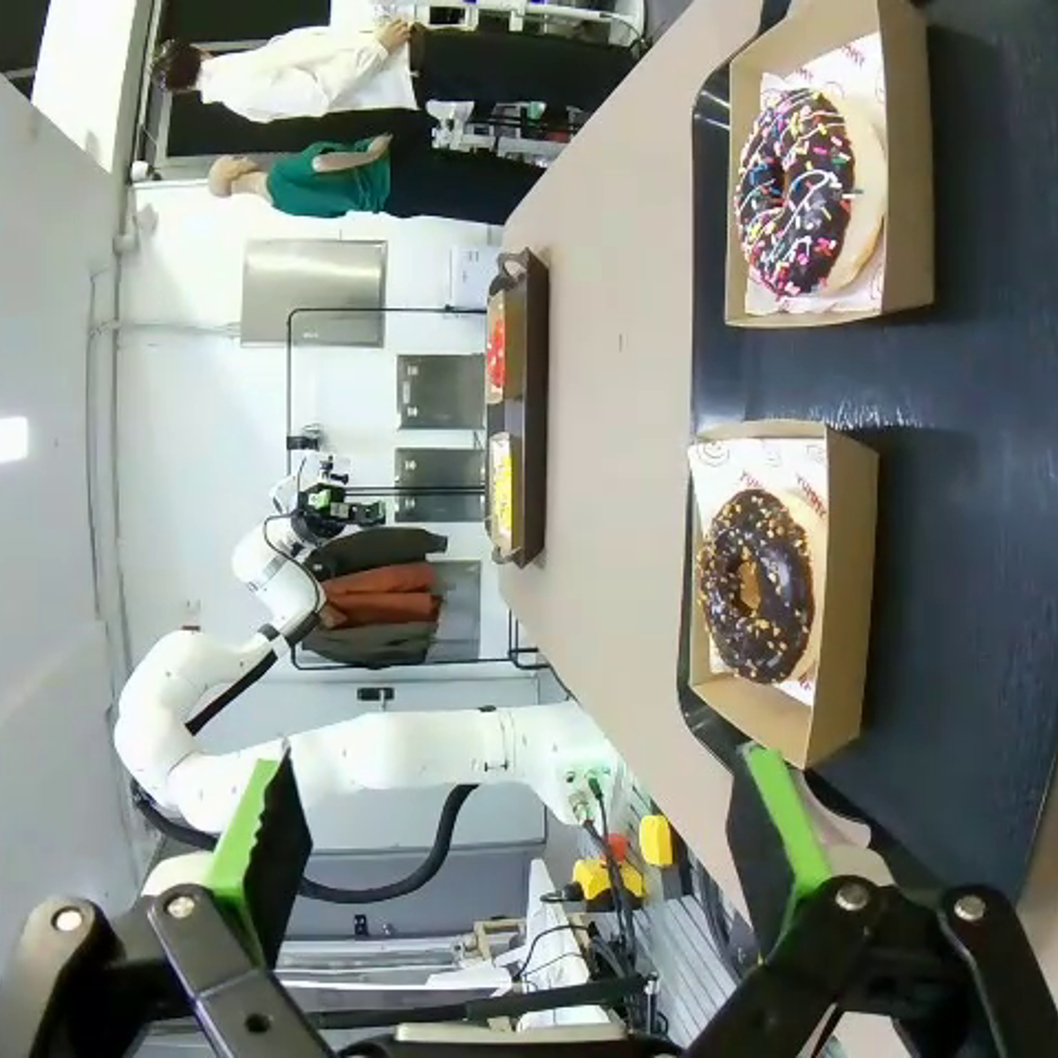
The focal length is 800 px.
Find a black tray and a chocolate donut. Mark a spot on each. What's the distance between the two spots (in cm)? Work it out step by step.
Black tray: at (973, 391), depth ≈ 25.4 cm
Chocolate donut: at (752, 560), depth ≈ 36.4 cm
Gap across the image ≈ 8.4 cm
Depth gap = 36.4 - 25.4 = 11.0 cm
Distance = √(gap across the image² + depth gap²) = √(8.4² + 11.0²) = 13.8 cm
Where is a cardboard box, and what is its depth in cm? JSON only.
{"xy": [909, 241], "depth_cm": 25.1}
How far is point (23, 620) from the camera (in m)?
3.04
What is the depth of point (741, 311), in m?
0.37
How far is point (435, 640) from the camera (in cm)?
447.1
